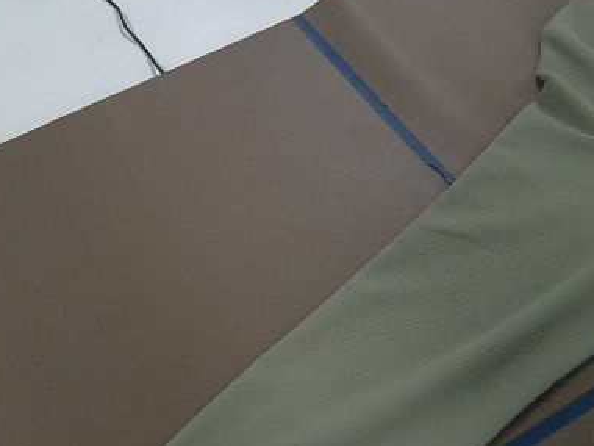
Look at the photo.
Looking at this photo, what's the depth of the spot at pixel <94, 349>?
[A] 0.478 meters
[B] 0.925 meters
A
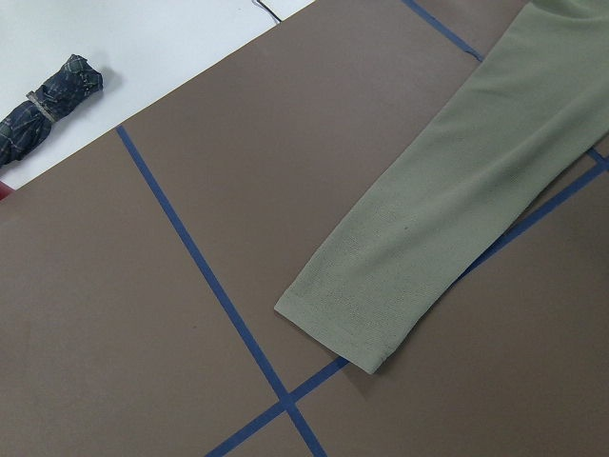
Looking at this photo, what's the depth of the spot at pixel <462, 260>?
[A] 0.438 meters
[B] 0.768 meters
A
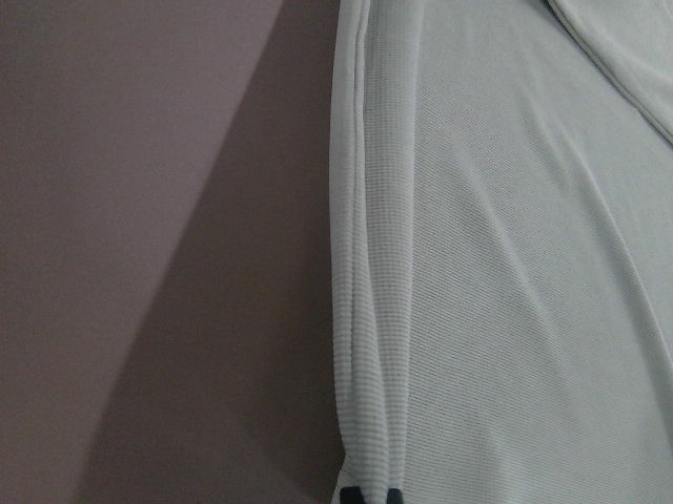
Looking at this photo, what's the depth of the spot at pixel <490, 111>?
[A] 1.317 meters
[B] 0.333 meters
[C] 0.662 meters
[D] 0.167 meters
B
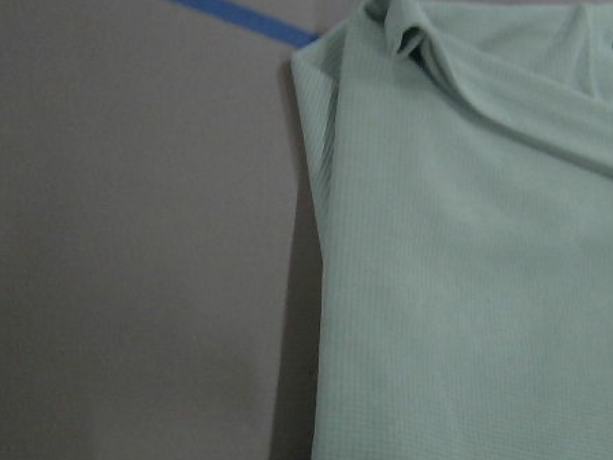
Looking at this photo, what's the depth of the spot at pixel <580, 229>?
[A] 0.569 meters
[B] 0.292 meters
B
